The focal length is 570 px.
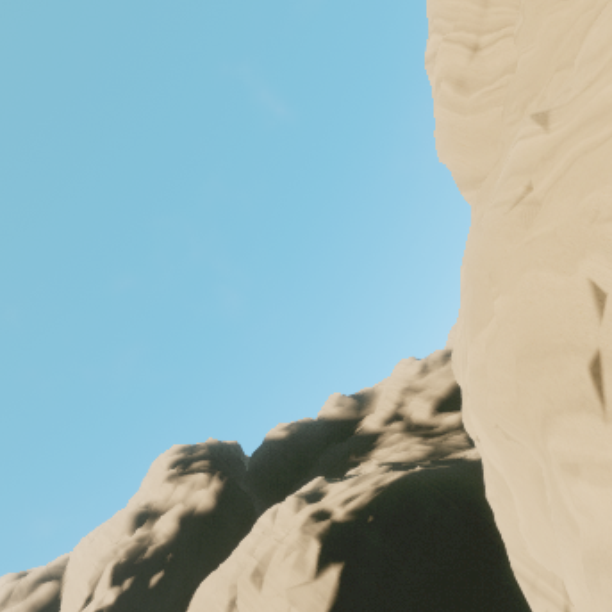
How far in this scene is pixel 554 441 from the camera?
10.8 m

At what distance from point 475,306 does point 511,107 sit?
858 centimetres

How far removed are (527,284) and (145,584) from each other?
65.1 metres

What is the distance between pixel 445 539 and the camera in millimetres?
50185

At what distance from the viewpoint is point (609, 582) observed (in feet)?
33.7

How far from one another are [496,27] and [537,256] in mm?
15233

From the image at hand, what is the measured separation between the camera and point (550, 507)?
12.4 metres

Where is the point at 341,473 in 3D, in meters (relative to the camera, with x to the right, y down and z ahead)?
(4.84, 21.70, 70.97)

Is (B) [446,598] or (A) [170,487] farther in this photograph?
(A) [170,487]

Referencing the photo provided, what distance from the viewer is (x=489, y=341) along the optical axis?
13.1m

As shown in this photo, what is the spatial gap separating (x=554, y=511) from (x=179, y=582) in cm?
6155

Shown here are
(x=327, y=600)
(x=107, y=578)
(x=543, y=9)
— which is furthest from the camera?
(x=107, y=578)

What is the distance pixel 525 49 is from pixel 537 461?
45.4 feet

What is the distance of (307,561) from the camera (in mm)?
47323

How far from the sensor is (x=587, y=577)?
11.0 metres

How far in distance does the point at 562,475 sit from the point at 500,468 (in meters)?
5.29

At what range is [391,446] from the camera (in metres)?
74.0

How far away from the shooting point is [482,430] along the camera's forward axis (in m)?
15.7

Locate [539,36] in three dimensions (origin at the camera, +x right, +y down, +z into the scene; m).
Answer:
(7.40, -8.29, 18.09)

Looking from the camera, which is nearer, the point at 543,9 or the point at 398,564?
the point at 543,9

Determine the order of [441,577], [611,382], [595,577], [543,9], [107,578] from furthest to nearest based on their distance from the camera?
[107,578] > [441,577] > [543,9] > [595,577] > [611,382]

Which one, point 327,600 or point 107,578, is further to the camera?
point 107,578

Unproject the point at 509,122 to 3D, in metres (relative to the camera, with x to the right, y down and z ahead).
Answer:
(6.85, -5.99, 19.04)
